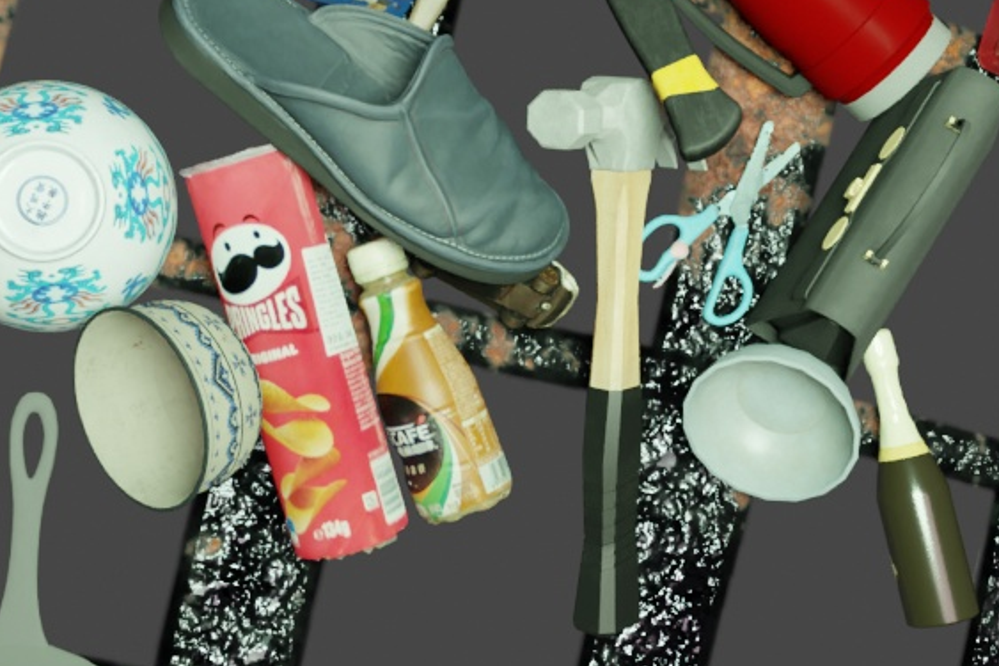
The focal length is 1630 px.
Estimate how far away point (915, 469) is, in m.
0.998
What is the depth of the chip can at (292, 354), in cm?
92.7
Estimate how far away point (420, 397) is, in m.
0.917
